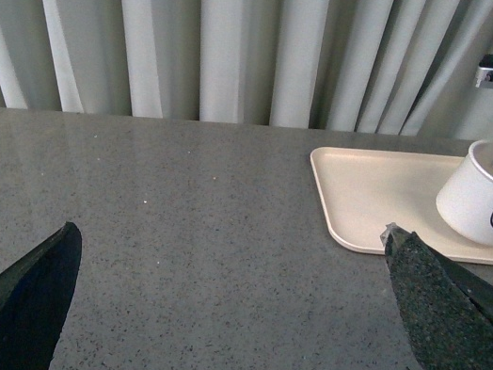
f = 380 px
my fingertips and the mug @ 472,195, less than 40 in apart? Yes
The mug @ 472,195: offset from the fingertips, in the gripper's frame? Right by 10.9 in, then down by 6.1 in, then forward by 9.2 in
